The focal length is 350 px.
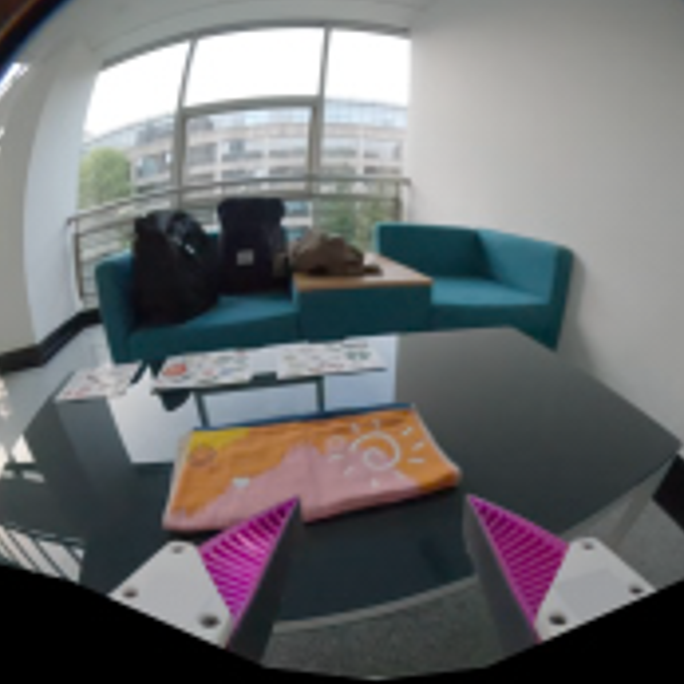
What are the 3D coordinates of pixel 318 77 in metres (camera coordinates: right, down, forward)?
(-0.300, -2.508, 2.521)

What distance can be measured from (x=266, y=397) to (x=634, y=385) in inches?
49.24

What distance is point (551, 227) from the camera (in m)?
1.312

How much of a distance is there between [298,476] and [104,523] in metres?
0.268

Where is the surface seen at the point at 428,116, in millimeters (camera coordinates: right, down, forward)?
(642, -1840, 2290)

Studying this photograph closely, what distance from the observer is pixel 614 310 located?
3.322 ft

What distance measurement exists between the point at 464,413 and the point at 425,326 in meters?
0.716

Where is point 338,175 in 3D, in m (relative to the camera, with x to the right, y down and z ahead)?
(-0.065, -1.499, 2.870)

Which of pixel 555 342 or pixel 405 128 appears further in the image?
pixel 405 128

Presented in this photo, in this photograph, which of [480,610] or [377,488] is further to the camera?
[480,610]

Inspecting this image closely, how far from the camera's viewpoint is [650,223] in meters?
0.771

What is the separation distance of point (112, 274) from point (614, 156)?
6.031ft

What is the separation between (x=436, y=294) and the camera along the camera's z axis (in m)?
1.353

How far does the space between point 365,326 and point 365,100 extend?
2.708 meters

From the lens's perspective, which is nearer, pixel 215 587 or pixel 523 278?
pixel 215 587

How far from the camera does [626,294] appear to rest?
0.944 m

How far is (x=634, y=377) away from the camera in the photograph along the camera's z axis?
3.035 ft

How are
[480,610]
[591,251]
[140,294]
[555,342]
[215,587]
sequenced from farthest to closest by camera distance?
[555,342] → [591,251] → [140,294] → [480,610] → [215,587]

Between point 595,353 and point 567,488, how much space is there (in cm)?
109.1

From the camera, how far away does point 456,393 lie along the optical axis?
1.896ft

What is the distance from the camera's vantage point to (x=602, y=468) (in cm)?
36.2

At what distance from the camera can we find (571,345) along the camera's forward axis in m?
1.273

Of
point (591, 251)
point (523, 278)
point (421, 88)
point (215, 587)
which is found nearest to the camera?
point (215, 587)
